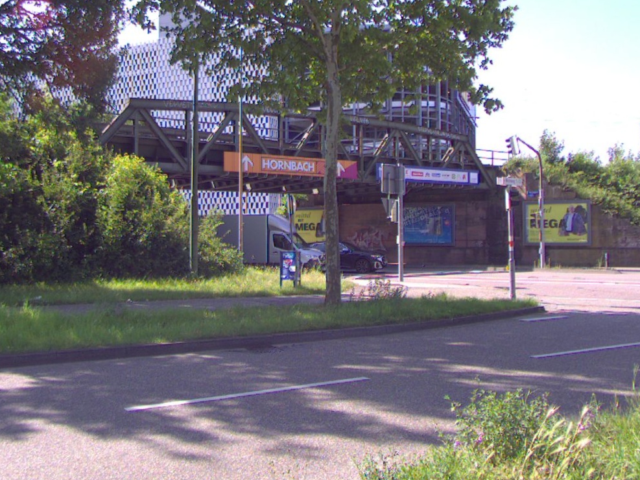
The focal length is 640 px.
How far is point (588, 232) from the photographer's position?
4429 centimetres

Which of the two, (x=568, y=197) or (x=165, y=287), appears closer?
(x=165, y=287)

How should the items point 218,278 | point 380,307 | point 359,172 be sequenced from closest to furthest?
point 380,307, point 218,278, point 359,172

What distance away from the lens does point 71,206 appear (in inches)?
852

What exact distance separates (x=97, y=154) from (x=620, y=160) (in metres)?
37.0

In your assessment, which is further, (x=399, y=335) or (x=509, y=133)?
(x=509, y=133)

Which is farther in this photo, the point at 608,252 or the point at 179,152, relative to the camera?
the point at 608,252

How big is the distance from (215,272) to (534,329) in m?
11.5

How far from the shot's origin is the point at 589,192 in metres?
44.5

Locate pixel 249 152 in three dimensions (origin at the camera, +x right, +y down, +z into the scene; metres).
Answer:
(-3.88, -4.55, 34.46)

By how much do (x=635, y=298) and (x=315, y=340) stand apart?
12214mm

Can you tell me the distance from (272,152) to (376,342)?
26014 mm

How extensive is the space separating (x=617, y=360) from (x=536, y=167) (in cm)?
3054

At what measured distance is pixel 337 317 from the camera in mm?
11698

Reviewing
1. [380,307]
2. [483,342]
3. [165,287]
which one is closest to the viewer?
[483,342]

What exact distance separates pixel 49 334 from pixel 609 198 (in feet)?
137

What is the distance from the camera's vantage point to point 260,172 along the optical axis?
1391 inches

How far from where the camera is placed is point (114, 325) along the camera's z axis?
9921 millimetres

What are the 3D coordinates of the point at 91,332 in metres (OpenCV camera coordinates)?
(-3.48, 1.35, 9.33)

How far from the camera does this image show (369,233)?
48602mm

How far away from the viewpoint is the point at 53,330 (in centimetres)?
917

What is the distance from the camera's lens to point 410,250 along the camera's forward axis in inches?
1875

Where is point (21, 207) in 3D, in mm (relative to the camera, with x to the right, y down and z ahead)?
(-10582, -1110, 21341)
